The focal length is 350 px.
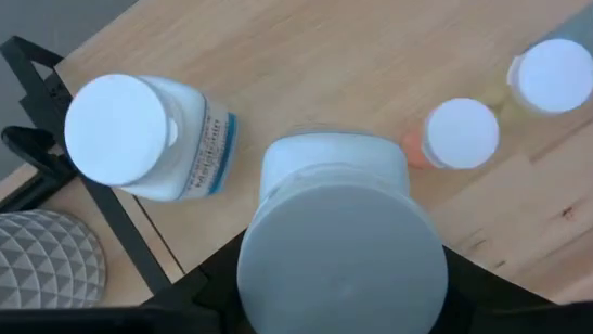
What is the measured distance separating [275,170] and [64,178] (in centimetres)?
35.7

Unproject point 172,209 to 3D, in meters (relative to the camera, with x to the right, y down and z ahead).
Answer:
(-0.072, 0.025, 0.201)

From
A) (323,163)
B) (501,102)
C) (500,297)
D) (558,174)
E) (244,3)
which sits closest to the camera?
(500,297)

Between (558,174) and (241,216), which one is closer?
(241,216)

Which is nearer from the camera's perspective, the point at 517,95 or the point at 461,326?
the point at 461,326

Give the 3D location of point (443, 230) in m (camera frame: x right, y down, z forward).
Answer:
(0.138, 0.060, 0.330)

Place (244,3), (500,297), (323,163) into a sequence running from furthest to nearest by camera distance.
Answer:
(244,3) > (323,163) > (500,297)

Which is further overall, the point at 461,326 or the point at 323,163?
the point at 323,163

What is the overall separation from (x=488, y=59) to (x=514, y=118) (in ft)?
0.113

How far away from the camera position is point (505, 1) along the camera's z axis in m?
0.188

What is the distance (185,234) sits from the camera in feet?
0.661

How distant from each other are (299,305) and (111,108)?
0.095m

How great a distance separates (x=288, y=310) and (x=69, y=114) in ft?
0.344

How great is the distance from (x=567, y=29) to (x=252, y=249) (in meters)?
0.162

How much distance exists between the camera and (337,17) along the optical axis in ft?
0.643

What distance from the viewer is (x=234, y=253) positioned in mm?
82

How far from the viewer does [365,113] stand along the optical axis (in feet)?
0.636

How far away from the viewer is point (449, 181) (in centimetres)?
33.0

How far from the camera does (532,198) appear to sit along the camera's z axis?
323 millimetres

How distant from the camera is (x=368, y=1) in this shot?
195 millimetres

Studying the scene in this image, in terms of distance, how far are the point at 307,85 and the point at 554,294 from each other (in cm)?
30.6

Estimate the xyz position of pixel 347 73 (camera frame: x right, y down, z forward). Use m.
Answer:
(0.028, -0.051, 0.195)

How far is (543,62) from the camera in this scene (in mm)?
128
